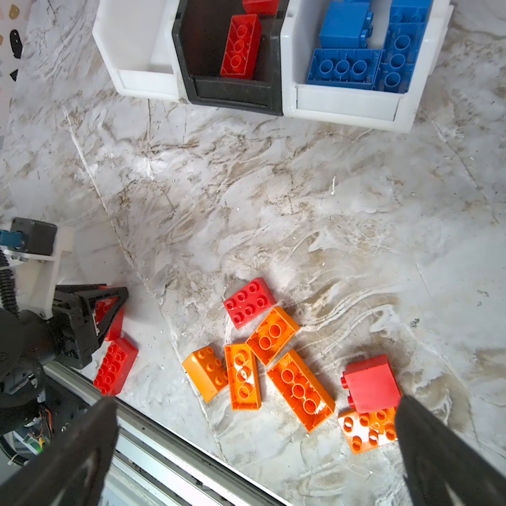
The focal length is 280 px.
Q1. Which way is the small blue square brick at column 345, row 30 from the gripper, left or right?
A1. Right, I think.

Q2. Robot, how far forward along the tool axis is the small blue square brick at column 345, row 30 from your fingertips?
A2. Approx. 25.8 cm.

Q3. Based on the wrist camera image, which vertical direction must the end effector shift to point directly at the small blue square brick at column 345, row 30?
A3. Up.

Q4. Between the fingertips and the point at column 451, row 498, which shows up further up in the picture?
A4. In the picture, the fingertips appear further up.

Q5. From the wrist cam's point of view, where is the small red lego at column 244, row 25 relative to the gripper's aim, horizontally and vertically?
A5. Move 0.9 cm to the left and 15.4 cm up to align with the small red lego at column 244, row 25.

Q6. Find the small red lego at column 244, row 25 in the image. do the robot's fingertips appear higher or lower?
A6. The robot's fingertips are lower in the image.

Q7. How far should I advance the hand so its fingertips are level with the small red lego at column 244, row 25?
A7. The small red lego at column 244, row 25: 32.3 cm.

